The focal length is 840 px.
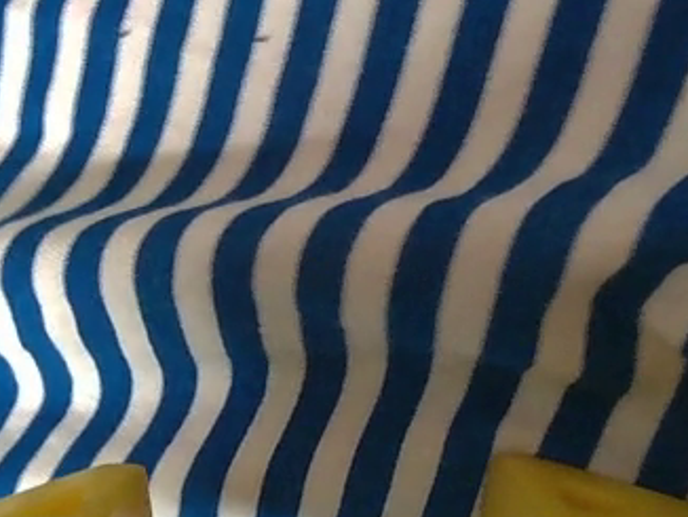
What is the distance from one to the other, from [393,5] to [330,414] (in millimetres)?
50

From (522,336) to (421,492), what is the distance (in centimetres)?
2.3

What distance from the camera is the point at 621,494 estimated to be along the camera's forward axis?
82 millimetres

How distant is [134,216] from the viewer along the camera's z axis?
10.9 centimetres

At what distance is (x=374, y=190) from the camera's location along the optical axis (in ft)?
0.317

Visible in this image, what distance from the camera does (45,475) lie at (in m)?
0.122

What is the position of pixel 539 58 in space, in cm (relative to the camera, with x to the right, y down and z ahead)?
(2.0, -2.1, 8.8)

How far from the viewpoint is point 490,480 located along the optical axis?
3.73 inches

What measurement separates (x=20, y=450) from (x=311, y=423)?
4.8 centimetres

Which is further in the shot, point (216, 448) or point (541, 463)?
point (216, 448)

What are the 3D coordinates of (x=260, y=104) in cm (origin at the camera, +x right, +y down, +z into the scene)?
(-1.0, -1.9, 10.1)

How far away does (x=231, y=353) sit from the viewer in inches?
4.25

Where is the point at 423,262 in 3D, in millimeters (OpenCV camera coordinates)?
(9, 0, 96)

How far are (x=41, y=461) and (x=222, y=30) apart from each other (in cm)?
6.8

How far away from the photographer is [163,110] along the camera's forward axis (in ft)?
0.348

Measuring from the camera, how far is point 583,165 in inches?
3.45

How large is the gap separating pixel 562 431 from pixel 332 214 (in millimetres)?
35

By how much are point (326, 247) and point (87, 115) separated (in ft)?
0.128

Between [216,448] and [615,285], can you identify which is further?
[216,448]

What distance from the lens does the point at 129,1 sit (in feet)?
0.345
